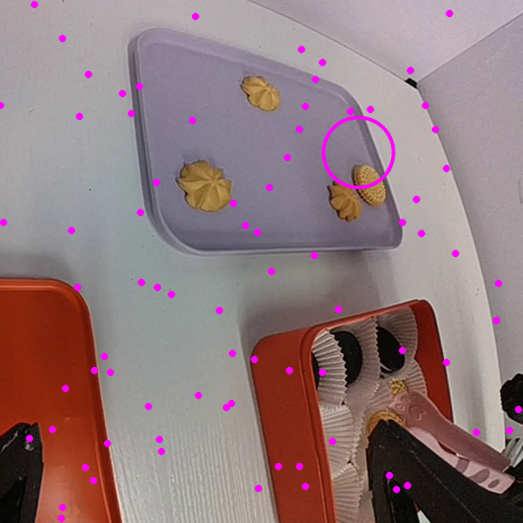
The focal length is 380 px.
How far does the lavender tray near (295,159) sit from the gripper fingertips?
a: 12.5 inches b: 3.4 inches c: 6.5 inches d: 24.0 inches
a
